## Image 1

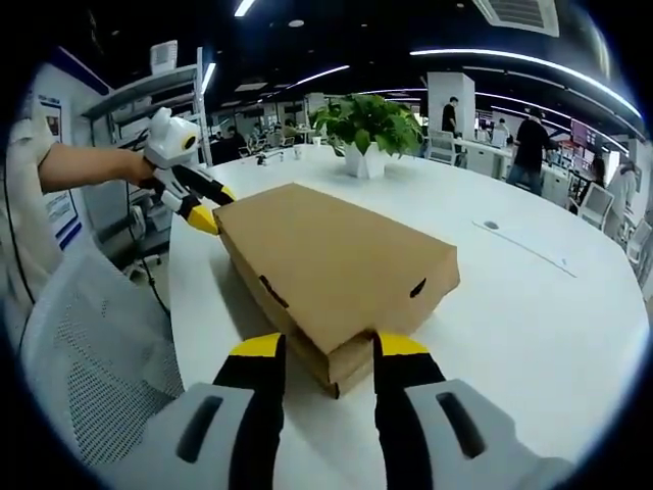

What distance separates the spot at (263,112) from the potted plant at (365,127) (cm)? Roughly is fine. 660
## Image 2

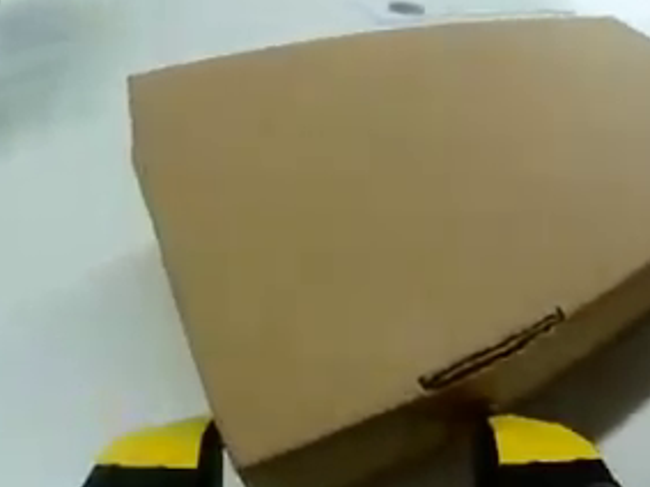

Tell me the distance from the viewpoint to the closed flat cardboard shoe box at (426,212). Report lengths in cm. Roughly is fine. 12
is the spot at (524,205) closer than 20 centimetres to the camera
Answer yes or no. yes
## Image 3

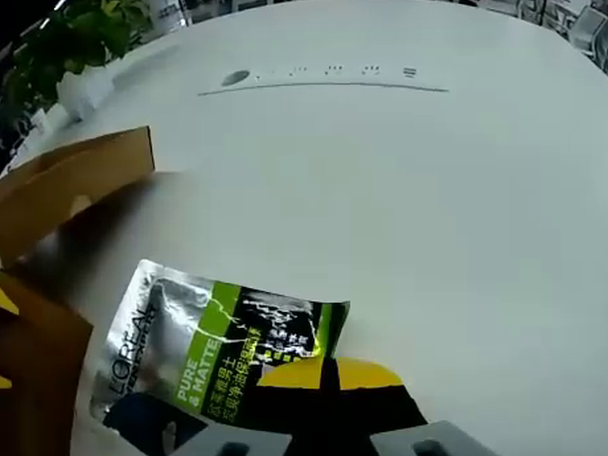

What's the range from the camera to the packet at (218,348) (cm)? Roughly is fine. 13
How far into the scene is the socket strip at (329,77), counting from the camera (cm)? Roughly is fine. 27
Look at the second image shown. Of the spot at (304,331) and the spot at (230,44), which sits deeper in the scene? spot at (230,44)
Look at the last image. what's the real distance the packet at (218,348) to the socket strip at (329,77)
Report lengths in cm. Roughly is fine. 27
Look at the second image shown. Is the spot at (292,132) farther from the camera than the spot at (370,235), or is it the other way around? spot at (292,132)
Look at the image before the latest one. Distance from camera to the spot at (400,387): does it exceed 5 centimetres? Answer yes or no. yes
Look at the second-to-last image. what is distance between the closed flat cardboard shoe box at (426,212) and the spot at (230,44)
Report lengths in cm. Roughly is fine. 33
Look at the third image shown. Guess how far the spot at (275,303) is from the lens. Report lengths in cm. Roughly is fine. 14
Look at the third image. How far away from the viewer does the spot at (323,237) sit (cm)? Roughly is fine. 16
